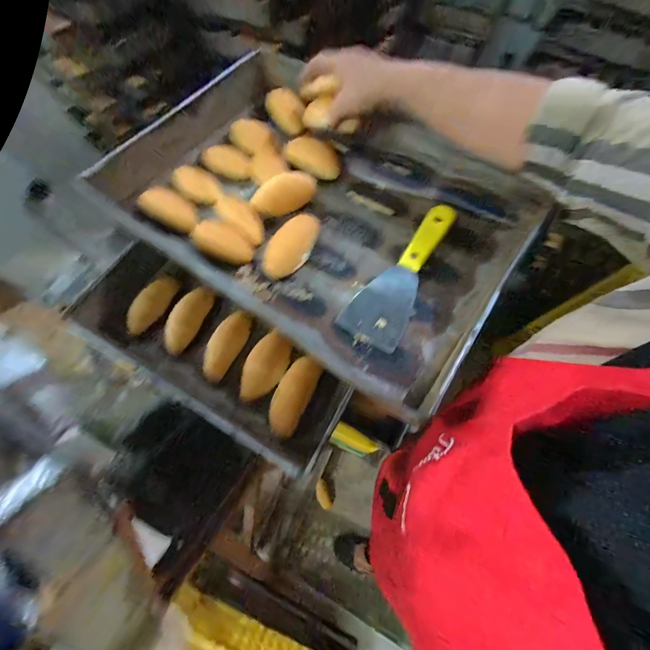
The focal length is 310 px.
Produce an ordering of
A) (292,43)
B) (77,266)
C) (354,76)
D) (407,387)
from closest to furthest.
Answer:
1. (407,387)
2. (354,76)
3. (292,43)
4. (77,266)

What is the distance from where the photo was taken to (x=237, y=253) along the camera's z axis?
1.268 feet

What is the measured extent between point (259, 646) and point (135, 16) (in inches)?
77.50

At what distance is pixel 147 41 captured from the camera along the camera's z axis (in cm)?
112.5

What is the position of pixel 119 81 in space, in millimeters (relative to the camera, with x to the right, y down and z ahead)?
(-857, -1014, 1270)

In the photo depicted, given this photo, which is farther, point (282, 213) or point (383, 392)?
point (282, 213)

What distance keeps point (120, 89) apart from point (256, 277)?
153.3cm

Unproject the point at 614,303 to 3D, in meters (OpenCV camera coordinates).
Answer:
(0.219, -0.016, 0.231)

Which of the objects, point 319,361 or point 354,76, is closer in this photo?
point 319,361

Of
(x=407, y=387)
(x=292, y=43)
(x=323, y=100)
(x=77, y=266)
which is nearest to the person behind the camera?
(x=407, y=387)

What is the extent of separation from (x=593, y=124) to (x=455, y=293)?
185 mm

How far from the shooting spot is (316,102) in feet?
1.425

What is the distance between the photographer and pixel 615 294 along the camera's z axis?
0.754 feet

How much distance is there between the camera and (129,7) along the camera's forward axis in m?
1.032

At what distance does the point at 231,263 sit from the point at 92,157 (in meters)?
1.797

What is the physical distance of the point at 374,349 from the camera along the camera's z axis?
0.334 m

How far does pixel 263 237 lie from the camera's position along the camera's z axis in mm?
407

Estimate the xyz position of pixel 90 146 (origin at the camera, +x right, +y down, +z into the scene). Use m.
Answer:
(-1.194, -0.907, 1.553)

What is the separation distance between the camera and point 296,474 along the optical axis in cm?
30.0

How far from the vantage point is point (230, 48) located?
1.078 metres

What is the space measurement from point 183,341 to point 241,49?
118.6 cm

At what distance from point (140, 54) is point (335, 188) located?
1.334 m
